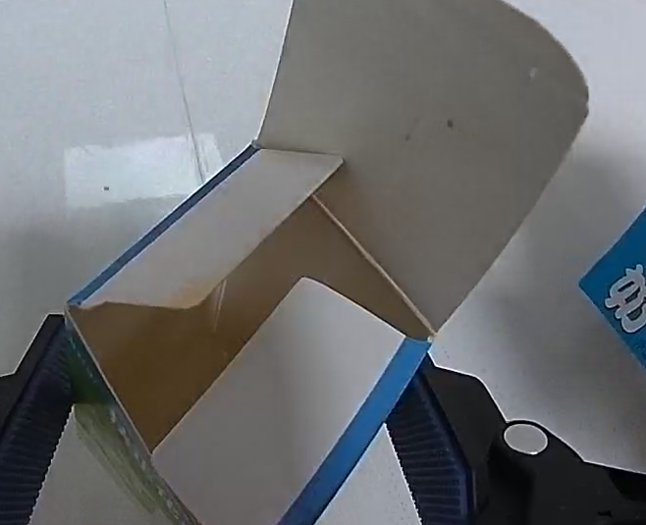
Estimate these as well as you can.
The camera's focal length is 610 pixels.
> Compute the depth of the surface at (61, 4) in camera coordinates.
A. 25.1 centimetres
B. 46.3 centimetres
A
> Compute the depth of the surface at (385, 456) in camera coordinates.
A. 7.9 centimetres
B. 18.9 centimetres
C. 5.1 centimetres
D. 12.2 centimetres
B
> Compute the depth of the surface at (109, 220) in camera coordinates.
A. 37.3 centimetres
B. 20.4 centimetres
B
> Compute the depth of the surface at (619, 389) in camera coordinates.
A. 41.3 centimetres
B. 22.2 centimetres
B
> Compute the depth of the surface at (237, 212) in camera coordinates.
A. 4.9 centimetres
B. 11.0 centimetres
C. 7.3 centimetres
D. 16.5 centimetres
B
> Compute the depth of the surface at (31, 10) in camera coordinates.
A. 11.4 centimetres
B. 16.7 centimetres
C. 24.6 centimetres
C
